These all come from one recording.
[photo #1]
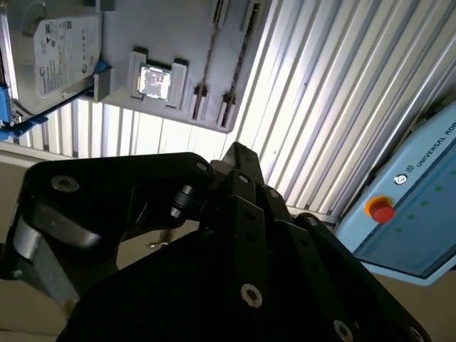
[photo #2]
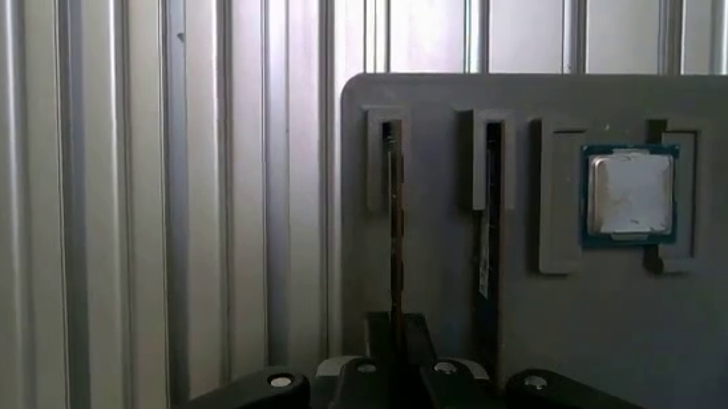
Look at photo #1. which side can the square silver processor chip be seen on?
Left
